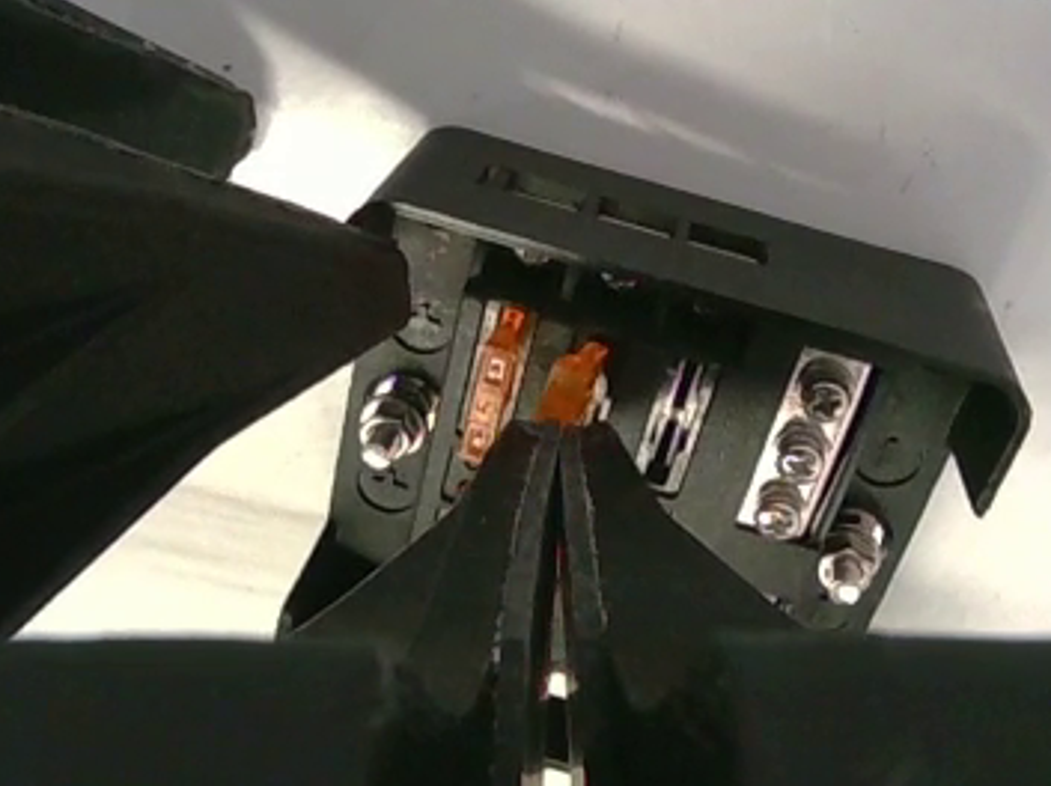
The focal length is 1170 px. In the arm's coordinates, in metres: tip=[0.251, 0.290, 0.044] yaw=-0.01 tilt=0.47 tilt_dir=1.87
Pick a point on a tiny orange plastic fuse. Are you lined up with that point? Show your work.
Tiny orange plastic fuse: at (501, 355)
Going straight down, the gripper lands at: (548, 411)
Error right in the picture ≈ -0.005 m
Error up in the picture ≈ 0.009 m
Picture right, in the arm's axes = (cos(yaw), sin(yaw)) = (cos(-0.01), sin(-0.01)) = (1.000, -0.010)
Picture up, in the arm's axes = (-sin(yaw), cos(yaw)) = (0.010, 1.000)
Move = error right · picture right + error up · picture up = -0.005 · (1.000, -0.010) + 0.009 · (0.010, 1.000) = (-0.005, 0.009) m
Goal = tip + move = (0.251, 0.290) + (-0.005, 0.009) = (0.246, 0.299) m
Length of the move = √((-0.005)² + 0.009²) = 0.010 m
Lined up (within 0.02 m)? 0.010 < 0.02, so yes
